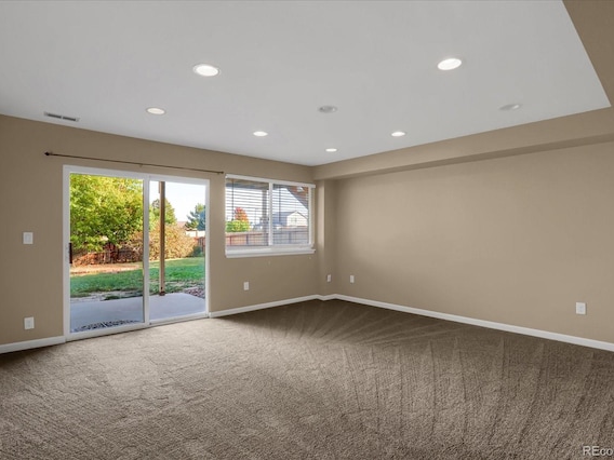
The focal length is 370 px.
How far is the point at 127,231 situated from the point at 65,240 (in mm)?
714

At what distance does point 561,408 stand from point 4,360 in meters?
4.79

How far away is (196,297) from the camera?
6.01 m

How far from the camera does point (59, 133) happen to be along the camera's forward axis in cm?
414

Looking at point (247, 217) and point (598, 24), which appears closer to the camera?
point (598, 24)

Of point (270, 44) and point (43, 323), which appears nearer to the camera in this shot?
point (270, 44)

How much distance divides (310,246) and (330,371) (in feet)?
11.8

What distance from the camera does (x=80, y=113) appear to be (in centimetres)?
374

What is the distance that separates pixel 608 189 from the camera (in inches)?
155

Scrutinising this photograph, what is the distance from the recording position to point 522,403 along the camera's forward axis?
8.88ft

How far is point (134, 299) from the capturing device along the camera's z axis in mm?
4910

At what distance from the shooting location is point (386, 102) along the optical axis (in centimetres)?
339

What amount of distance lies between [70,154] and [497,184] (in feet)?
16.8

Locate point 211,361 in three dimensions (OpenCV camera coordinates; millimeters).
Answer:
(-925, 1270, 3609)

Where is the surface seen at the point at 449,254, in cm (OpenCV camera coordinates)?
(201, 34, 527)

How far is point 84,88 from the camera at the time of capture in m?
3.07

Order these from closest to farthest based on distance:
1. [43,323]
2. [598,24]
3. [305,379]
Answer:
[598,24]
[305,379]
[43,323]

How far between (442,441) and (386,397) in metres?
0.61

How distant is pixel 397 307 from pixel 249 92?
4099mm

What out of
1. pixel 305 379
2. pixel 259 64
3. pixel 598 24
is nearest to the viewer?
pixel 598 24

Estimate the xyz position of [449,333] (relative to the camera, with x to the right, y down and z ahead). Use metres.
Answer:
(1.74, 1.26, 4.57)

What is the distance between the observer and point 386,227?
237 inches

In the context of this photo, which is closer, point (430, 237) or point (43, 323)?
point (43, 323)
